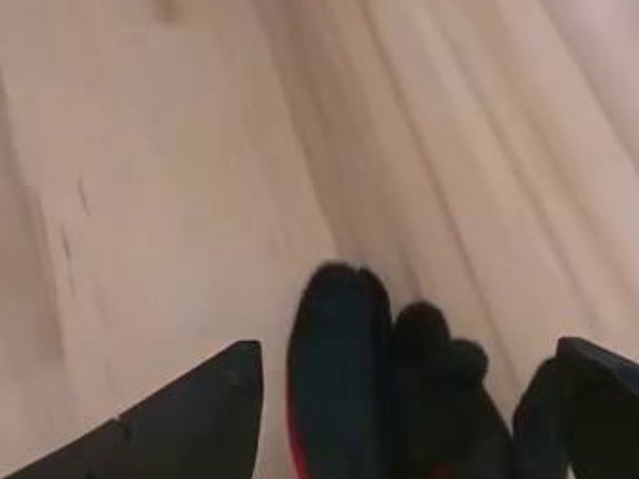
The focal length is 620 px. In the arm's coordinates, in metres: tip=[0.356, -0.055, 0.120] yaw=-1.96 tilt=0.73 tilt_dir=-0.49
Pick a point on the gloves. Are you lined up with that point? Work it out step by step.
Gloves: at (389, 418)
Spot straight below the gripper: (364, 419)
Gap right in the picture ≈ 0.009 m
Gap up in the picture ≈ 0.000 m
Picture right, in the arm's axes = (cos(yaw), sin(yaw)) = (cos(-1.96), sin(-1.96)) = (-0.379, -0.925)
Picture up, in the arm's axes = (-sin(yaw), cos(yaw)) = (0.925, -0.379)
Move = gap right × picture right + gap up × picture up = 0.009 × (-0.379, -0.925) + 0.000 × (0.925, -0.379) = (-0.003, -0.008) m
Goal = tip + move = (0.356, -0.055) + (-0.003, -0.008) = (0.353, -0.063) m
Distance to move = √((-0.003)² + (-0.008)²) = 0.009 m
Lined up (within 0.02 m)? 0.009 < 0.02, so yes
